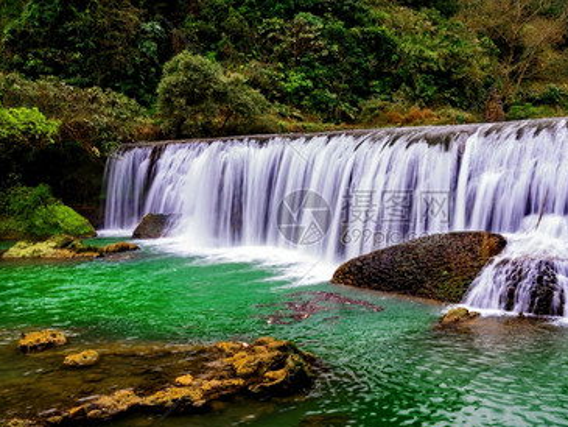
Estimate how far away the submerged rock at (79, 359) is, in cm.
527.1
